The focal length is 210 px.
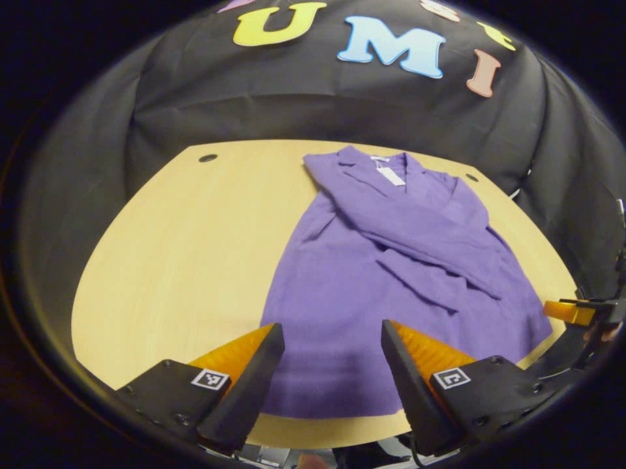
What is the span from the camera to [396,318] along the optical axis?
21.5cm

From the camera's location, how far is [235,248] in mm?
293

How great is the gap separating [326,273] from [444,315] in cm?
17.1

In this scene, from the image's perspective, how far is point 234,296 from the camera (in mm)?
233

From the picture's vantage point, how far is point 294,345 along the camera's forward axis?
0.618 feet

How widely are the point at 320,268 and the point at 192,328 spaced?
187 millimetres

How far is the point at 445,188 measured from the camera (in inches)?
19.12

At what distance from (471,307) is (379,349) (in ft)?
0.512

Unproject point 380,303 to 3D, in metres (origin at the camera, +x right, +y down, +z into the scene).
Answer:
(0.081, 0.095, 0.232)

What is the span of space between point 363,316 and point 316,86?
77.5 cm

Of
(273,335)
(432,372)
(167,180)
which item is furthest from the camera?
(167,180)

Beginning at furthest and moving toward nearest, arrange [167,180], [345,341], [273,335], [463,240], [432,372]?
[167,180], [463,240], [345,341], [273,335], [432,372]

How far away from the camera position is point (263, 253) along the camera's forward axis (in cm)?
28.8

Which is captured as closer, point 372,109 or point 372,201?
point 372,201

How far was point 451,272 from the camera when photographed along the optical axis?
0.258 meters

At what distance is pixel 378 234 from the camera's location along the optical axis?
1.001 feet

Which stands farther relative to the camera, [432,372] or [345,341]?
[345,341]

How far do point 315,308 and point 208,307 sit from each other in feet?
0.430

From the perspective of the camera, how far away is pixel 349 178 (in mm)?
466

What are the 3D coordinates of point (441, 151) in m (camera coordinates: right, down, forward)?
(0.541, -0.417, 0.710)

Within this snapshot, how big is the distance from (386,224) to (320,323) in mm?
194

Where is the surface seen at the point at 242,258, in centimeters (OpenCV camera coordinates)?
(-9.8, 3.8, 27.8)

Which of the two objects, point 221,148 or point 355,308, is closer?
point 355,308
